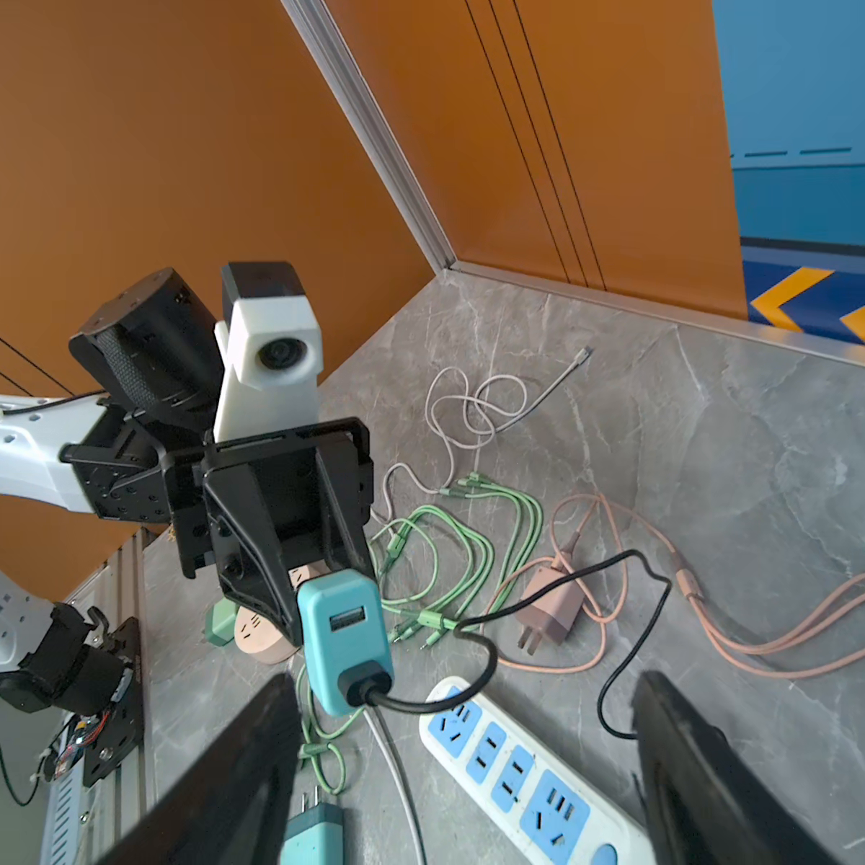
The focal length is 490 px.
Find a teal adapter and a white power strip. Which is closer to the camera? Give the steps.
Teal adapter: pixel (339, 599), depth: about 17.0 cm
White power strip: pixel (556, 818), depth: about 29.1 cm
Compare the depths: 17.0 < 29.1
Closer: teal adapter
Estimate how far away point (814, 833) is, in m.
0.26
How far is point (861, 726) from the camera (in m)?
0.28
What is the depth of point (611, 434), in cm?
49.0
